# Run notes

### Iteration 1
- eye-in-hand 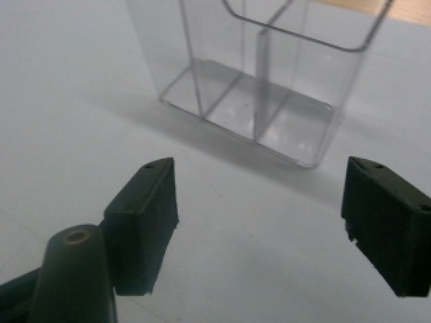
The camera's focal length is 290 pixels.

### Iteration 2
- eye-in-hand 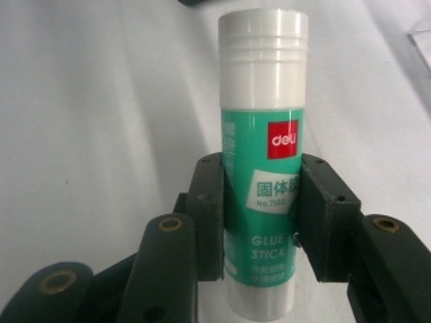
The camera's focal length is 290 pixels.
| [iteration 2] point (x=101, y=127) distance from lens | 0.14 m. |
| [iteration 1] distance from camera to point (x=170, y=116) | 0.22 m. |
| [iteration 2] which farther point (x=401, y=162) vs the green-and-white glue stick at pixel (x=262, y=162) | Point (x=401, y=162). |
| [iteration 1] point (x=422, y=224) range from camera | 0.06 m. |
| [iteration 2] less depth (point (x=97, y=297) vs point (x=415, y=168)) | Point (x=97, y=297). |
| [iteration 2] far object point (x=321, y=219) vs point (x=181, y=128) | Point (x=181, y=128). |
